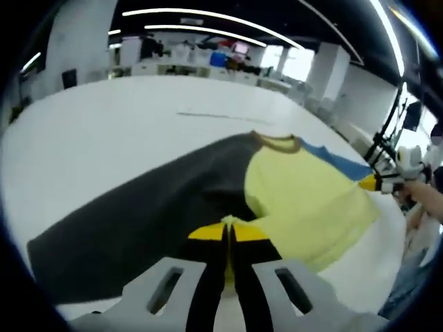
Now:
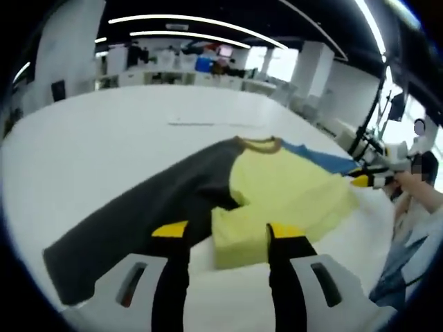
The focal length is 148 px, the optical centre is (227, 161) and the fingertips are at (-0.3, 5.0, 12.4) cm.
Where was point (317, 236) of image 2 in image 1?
[338, 252]
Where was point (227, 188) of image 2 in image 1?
[242, 190]
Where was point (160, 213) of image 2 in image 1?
[162, 209]
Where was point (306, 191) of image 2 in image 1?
[329, 200]
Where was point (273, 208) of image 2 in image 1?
[295, 218]
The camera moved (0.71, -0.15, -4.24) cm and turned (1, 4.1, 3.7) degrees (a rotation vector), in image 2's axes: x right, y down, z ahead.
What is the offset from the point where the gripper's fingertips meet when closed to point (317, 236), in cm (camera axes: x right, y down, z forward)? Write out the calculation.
Match in image 1: (338, 252)
Lens distortion: too large to triangulate
Depth ≈ 18.0 cm
Right of the camera ≈ 14.4 cm
Down from the camera ≈ 11.8 cm
Offset = (right, down, depth) − fingertips = (14.4, 11.8, 18.0) − (-0.3, 5.0, 12.4) = (14.7, 6.8, 5.6) cm
Between the fingers? no
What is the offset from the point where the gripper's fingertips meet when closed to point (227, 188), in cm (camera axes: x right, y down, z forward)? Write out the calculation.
Match in image 1: (242, 190)
Lens distortion: small
With the camera's turn undone = (242, 190) rotated by (-1, -4.1, -3.7) degrees = (233, 192)
Parallax in x = 233 − 227 = 6 px, too small to triangulate
Depth ≈ 21.8 cm
Right of the camera = (x − centre x) × depth ÷ focal length = (227 − 227) × 21.8 ÷ 148 = 0.0 cm
Down from the camera = (y − centre y) × depth ÷ focal length = (188 − 161) × 21.8 ÷ 148 = 4.0 cm
Offset = (right, down, depth) − fingertips = (0.0, 4.0, 21.8) − (-0.3, 5.0, 12.4) = (0.3, -1.0, 9.4) cm
Between the fingers? no
